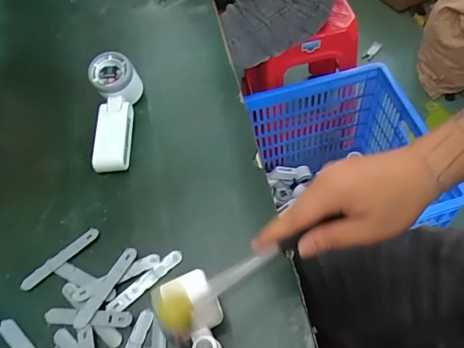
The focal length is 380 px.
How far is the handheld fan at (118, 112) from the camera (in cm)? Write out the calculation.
Endpoints: (114, 51), (119, 171)
Real size ≈ 15.8 cm
Size in pixels = sqrt((119 - 114)^2 + (171 - 51)^2) = 120 px
Depth = focal length * real size / size in pixels = 380 * 15.8 / 120 = 50.0 cm
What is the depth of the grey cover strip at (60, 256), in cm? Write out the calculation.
Endpoints: (20, 289), (97, 229)
Real size ≈ 11.1 cm
Size in pixels = sqrt((97 - 20)^2 + (289 - 229)^2) = 98 px
Depth = focal length * real size / size in pixels = 380 * 11.1 / 98 = 43.0 cm
